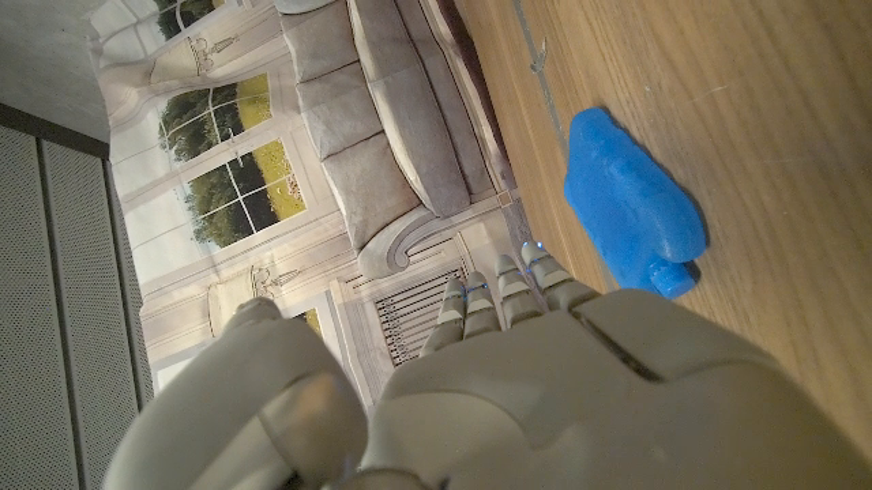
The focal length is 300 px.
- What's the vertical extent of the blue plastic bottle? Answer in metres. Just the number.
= 0.024
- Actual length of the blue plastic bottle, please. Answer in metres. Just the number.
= 0.136
